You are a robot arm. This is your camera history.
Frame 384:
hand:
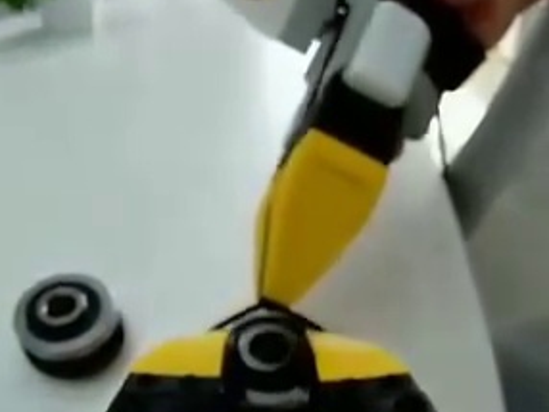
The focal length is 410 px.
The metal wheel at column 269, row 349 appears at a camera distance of 0.13 meters.
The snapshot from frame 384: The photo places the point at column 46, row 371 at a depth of 0.13 meters.
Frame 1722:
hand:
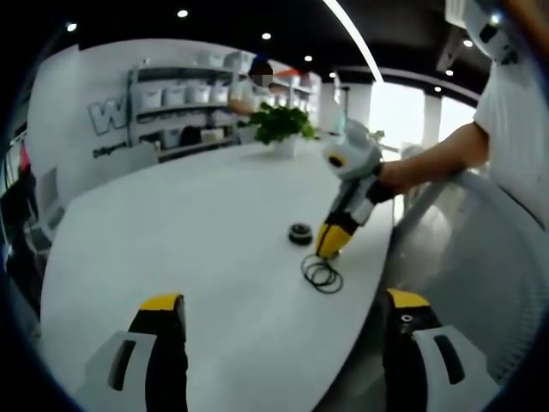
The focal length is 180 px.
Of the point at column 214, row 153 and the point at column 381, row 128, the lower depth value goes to the point at column 214, row 153.
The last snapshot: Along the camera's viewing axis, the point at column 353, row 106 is 4.32 meters out.
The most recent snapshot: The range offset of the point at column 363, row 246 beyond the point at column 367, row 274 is 0.06 meters.
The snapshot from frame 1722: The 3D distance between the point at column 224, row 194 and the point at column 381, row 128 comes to 5.09 meters.
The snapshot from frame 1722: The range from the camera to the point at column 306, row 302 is 0.20 meters.
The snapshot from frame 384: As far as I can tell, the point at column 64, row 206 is 0.22 meters from the camera.
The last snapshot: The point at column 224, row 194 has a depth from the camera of 0.49 meters.
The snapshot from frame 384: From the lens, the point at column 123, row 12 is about 0.90 meters away.
